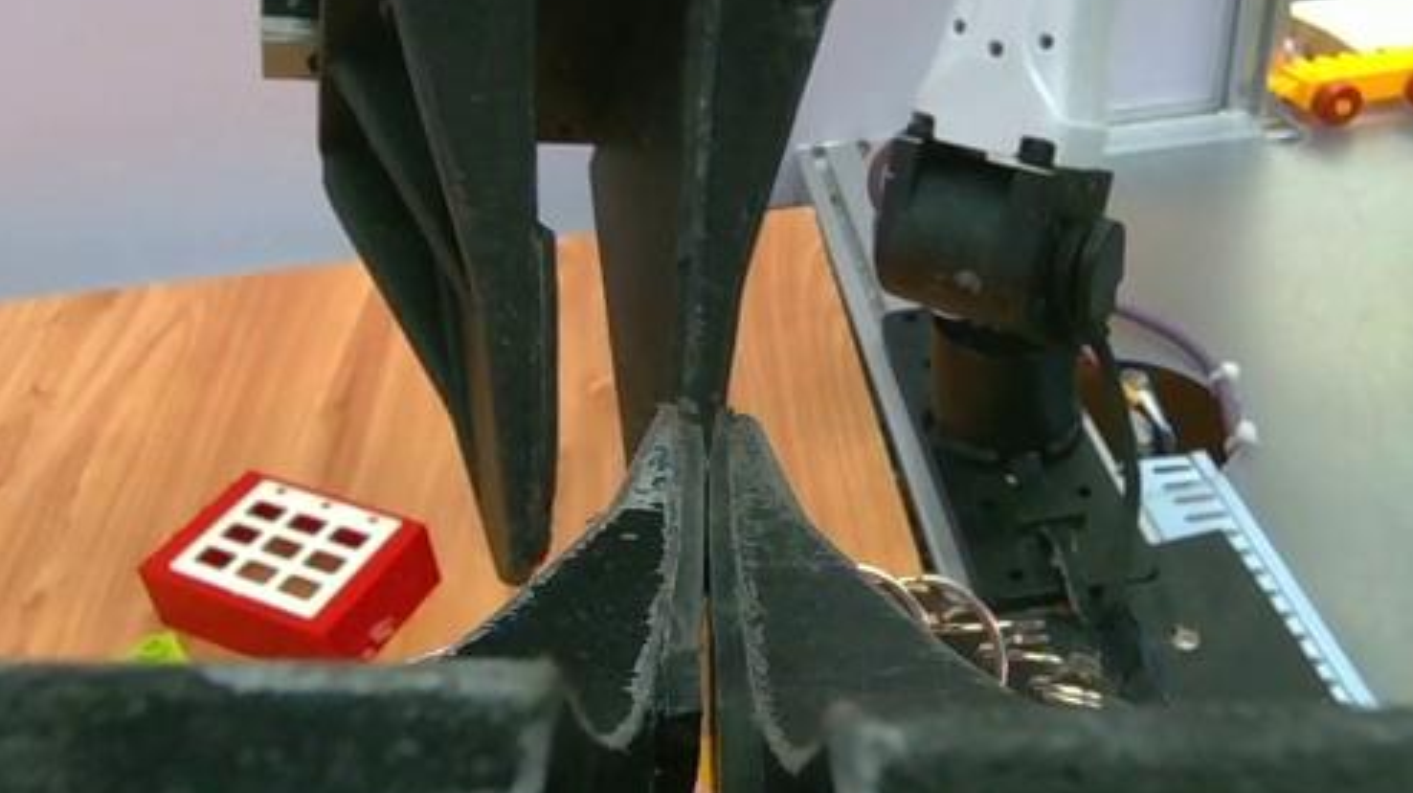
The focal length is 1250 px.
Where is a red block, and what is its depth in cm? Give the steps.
Location: (291, 578)
Endpoints: (169, 539), (408, 613)
Apparent size = √((408 − 169)² + (613 − 539)²) = 250 px
Real size ≈ 10.2 cm
Distance = focal length × real size / apparent size = 1250 × 10.2 / 250 = 51.0 cm
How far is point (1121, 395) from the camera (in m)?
0.521
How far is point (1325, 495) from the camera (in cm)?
50.7
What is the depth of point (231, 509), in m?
0.510
